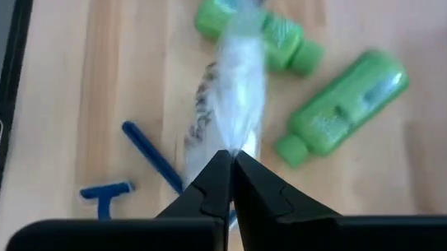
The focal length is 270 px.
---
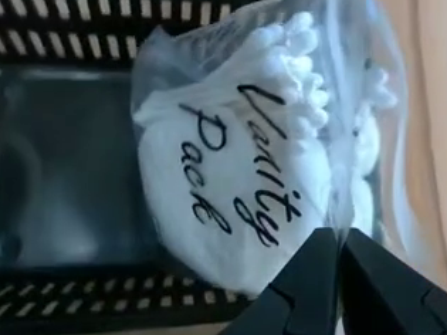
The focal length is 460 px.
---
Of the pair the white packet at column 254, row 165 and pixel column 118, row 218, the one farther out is pixel column 118, row 218.
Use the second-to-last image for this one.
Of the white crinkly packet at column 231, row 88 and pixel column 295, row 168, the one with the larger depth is pixel column 295, row 168.
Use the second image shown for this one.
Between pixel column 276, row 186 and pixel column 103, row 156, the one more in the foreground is pixel column 276, row 186.
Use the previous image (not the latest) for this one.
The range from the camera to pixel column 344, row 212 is 7.4 inches.
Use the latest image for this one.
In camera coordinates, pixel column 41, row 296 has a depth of 6.6 inches.
